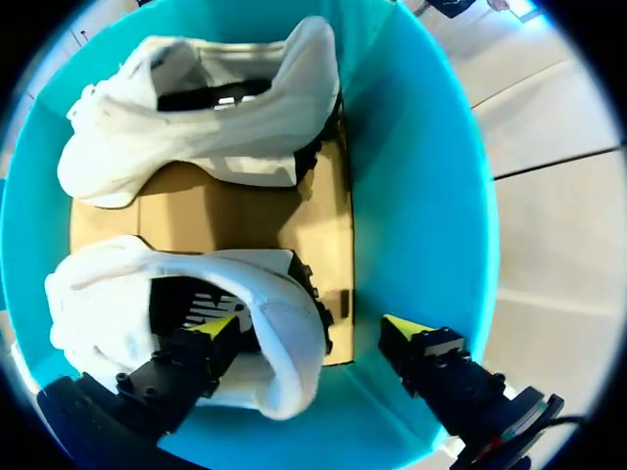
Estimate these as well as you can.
* **closest between the spot at pixel 211,197 and the box wall at 421,216:** the box wall at 421,216
* **range to the spot at pixel 178,132:** 83 millimeters
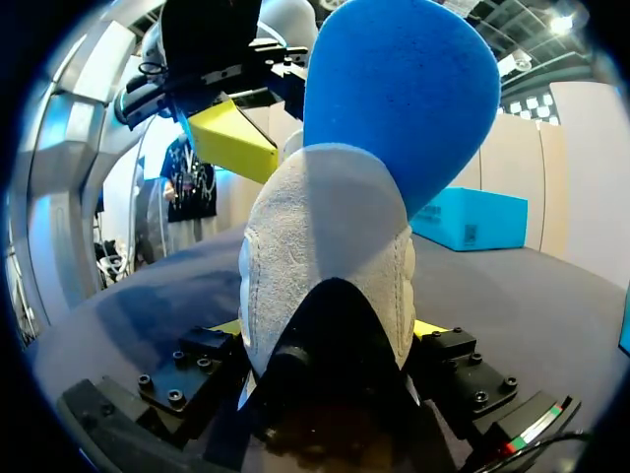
* **closest between the spot at pixel 158,201 and the spot at pixel 493,226:** the spot at pixel 493,226
* **range to the spot at pixel 298,205:** 66 millimeters
